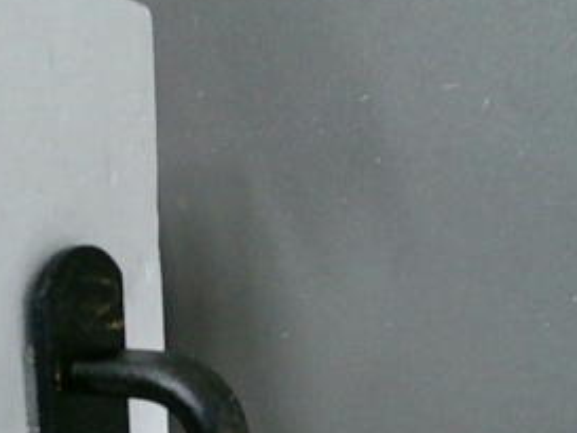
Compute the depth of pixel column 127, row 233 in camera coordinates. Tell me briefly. Close to 190 mm.
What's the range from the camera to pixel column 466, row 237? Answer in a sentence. I'd say 284 mm.
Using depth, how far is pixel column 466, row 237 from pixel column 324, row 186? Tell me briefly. Approximately 53 mm.
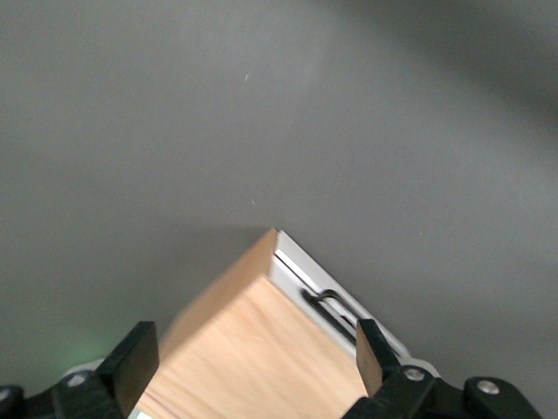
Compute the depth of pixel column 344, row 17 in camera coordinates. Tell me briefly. Close to 523 mm.
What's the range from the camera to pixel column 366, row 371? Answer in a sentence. I'd say 133 mm.
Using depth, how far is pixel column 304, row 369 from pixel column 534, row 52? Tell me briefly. Approximately 573 mm.
